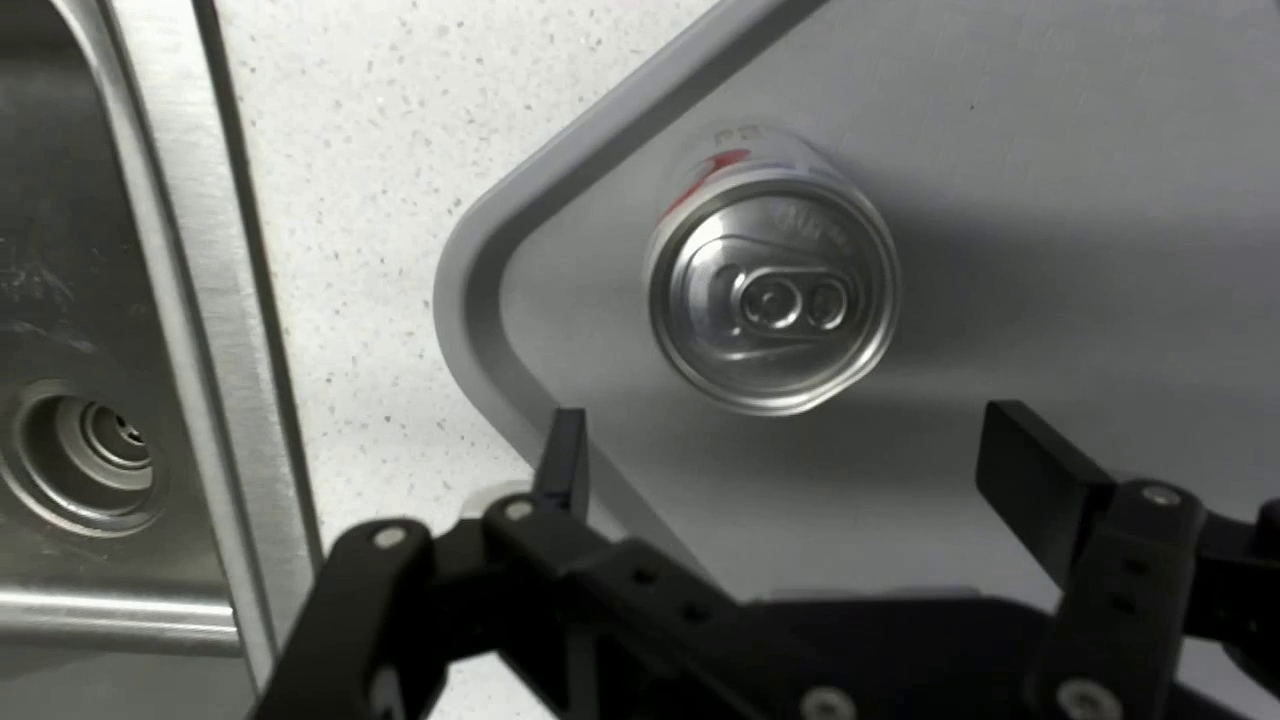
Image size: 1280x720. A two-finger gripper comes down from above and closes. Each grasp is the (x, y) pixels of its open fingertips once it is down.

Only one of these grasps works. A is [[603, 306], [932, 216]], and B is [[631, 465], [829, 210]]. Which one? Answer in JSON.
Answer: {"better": "A", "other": "finger_hits_object"}

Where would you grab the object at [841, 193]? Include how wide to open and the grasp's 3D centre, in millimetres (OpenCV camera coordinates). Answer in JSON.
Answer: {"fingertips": [[616, 306], [915, 205]], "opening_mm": 77, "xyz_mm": [28, -23, 181]}

